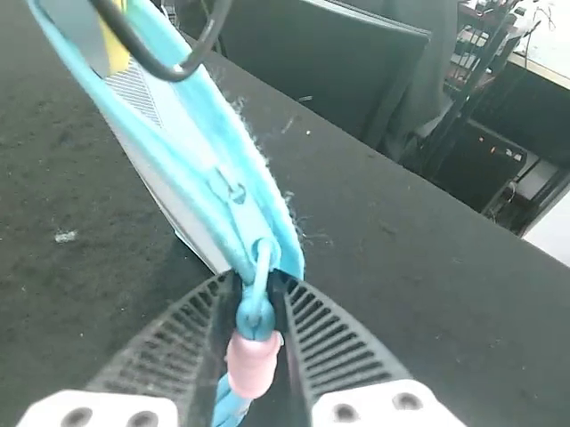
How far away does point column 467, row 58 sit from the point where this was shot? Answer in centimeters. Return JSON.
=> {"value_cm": 112.8}
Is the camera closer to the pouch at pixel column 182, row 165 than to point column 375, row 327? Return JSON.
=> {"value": true}
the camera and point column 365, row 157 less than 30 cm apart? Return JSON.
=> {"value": false}
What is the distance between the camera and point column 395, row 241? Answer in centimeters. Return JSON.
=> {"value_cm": 36.5}
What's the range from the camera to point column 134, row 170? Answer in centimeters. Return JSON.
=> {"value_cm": 35.1}
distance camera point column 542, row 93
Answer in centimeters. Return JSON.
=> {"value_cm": 130.0}
